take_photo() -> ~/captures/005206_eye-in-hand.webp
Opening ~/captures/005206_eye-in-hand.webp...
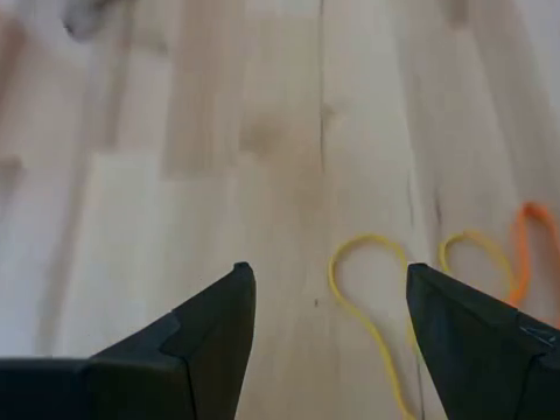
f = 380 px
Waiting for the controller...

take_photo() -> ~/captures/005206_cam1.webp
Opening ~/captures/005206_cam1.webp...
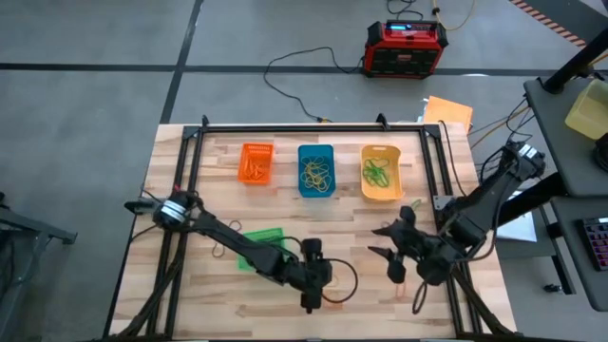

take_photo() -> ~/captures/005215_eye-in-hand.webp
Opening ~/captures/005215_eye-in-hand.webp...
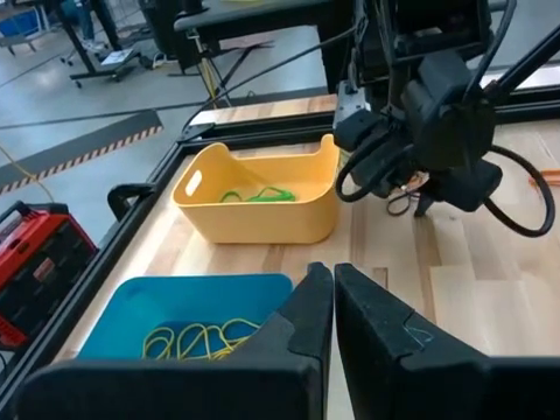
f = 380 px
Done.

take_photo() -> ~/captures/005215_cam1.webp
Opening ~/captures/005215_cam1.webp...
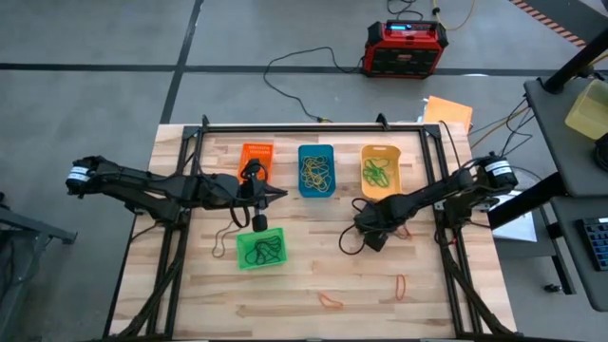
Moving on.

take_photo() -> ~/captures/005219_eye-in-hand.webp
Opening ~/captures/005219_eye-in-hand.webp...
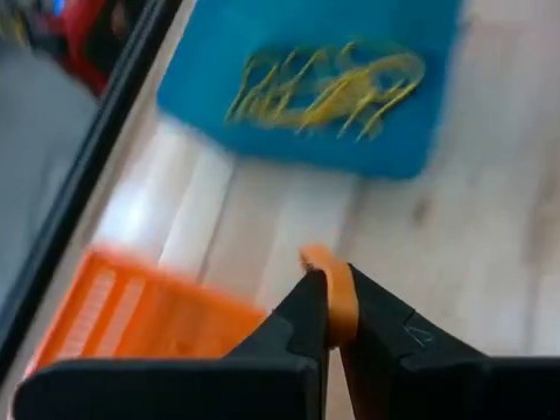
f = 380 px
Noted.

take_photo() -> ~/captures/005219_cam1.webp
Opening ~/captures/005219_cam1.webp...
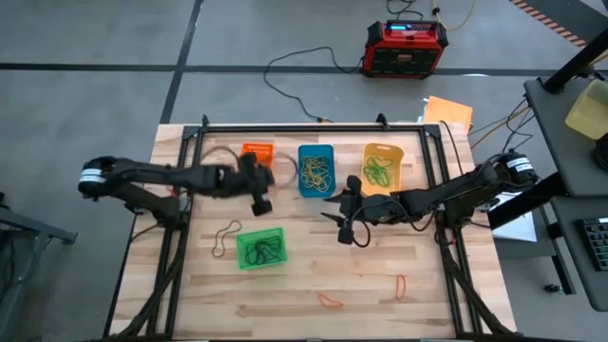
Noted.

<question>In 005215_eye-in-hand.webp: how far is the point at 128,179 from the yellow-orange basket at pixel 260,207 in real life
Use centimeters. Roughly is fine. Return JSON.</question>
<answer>{"result_cm": 228}</answer>
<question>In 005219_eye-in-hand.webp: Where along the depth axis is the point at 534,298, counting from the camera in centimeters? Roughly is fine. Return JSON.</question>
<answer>{"result_cm": 20}</answer>
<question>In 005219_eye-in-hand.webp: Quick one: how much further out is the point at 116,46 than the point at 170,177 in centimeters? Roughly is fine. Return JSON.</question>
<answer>{"result_cm": 116}</answer>
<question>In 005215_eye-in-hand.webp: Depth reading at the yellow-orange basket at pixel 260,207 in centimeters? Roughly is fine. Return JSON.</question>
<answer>{"result_cm": 42}</answer>
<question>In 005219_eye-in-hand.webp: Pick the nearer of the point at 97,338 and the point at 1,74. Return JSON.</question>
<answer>{"result": "point at 97,338"}</answer>
